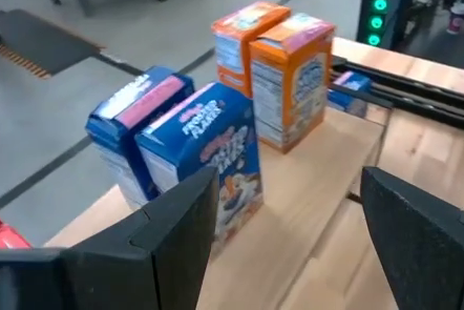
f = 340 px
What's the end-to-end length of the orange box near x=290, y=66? Roughly 134 mm
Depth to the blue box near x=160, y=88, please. Roughly 242 mm
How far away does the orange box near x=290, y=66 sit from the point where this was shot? Roughly 286 mm
